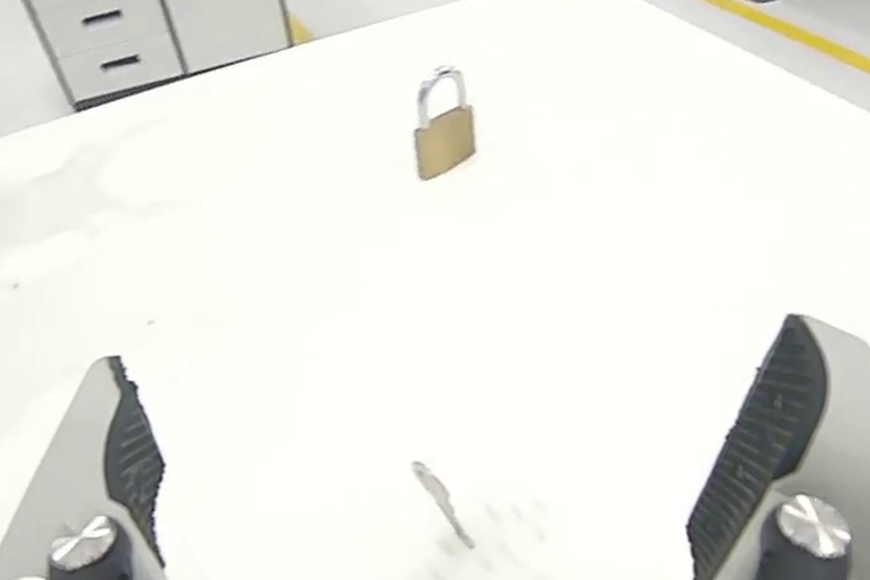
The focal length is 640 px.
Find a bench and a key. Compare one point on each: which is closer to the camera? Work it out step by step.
Bench: at (216, 250), depth ≈ 37.2 cm
Key: at (441, 501), depth ≈ 24.2 cm
Comparison: 24.2 < 37.2
Answer: key
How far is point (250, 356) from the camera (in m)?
0.311
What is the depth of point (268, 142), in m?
0.454
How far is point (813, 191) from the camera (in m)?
0.353
